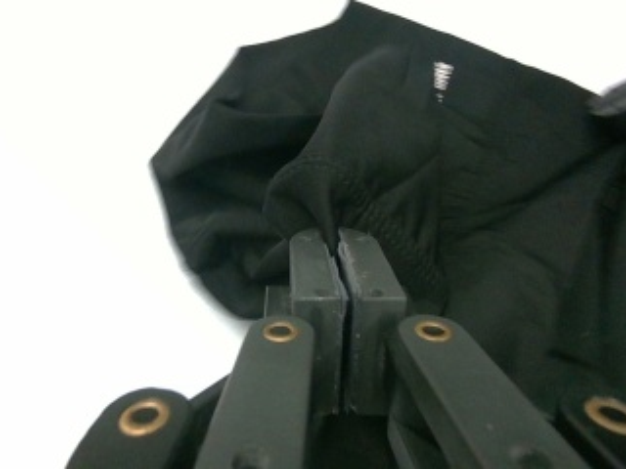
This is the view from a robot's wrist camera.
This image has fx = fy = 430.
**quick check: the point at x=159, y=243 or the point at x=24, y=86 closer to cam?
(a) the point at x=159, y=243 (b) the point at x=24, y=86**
(a) the point at x=159, y=243

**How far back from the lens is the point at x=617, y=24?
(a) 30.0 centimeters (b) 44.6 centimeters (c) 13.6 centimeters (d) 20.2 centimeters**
(a) 30.0 centimeters

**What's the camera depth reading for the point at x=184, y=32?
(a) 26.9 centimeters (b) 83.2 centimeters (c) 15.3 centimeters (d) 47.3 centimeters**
(a) 26.9 centimeters

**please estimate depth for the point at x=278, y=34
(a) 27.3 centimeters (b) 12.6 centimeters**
(a) 27.3 centimeters

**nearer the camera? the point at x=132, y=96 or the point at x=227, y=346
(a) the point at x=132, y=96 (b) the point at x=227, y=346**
(b) the point at x=227, y=346

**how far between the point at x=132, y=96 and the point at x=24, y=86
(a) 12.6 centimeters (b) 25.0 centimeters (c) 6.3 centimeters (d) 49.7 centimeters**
(c) 6.3 centimeters

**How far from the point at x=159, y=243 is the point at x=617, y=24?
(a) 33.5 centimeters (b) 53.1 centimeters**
(a) 33.5 centimeters

